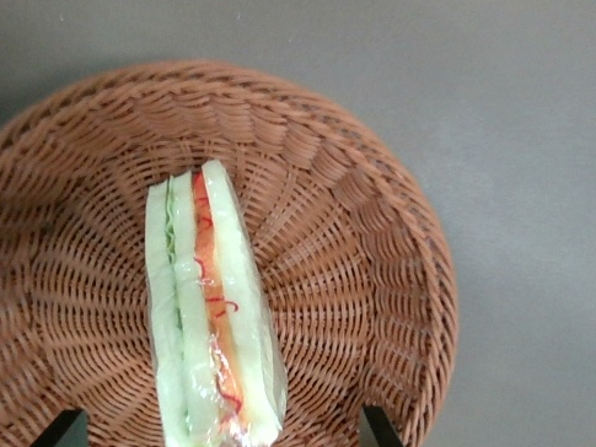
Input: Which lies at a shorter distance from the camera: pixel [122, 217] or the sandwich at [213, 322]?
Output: the sandwich at [213, 322]
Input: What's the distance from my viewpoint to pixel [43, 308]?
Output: 29.7 centimeters
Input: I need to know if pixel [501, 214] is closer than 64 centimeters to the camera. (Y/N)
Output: Y
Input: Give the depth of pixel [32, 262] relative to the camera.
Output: 29.3 centimeters
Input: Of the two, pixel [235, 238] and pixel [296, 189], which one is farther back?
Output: pixel [296, 189]
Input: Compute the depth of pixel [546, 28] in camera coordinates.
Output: 29.3 centimeters
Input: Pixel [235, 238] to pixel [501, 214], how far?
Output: 18.4 centimeters
